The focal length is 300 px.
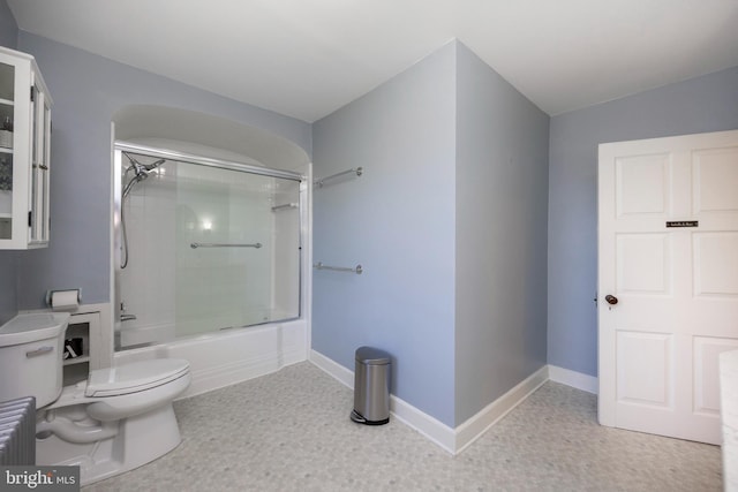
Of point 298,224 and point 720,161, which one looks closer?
point 720,161

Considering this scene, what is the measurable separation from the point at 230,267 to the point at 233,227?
0.43 m

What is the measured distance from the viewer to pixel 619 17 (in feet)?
4.95

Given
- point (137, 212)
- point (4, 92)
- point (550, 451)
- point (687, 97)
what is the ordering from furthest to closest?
point (137, 212) → point (687, 97) → point (550, 451) → point (4, 92)

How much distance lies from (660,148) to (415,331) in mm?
1882

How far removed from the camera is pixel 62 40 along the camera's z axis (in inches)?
69.6

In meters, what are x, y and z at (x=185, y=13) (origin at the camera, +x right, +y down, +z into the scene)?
(-0.94, -1.18, 1.54)

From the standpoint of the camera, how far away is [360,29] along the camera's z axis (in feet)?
5.36

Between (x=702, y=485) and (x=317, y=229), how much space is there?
2.85m

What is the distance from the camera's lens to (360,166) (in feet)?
7.71

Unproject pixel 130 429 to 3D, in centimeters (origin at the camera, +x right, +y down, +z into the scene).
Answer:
(-123, 95, 157)

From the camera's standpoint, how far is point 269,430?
186cm

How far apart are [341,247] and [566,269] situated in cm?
191

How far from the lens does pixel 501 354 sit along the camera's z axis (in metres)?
2.09

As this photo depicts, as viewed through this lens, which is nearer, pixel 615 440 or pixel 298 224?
pixel 615 440

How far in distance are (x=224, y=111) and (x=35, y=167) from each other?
4.38 feet

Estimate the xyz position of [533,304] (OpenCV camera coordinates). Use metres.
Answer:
(1.32, 0.47, 2.44)

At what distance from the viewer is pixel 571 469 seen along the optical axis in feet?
5.12

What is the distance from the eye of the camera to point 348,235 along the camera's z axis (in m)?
2.49

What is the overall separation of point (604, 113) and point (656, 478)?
2.40 meters

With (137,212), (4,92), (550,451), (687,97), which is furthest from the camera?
(137,212)

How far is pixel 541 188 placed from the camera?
254 centimetres

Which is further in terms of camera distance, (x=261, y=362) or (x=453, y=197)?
(x=261, y=362)
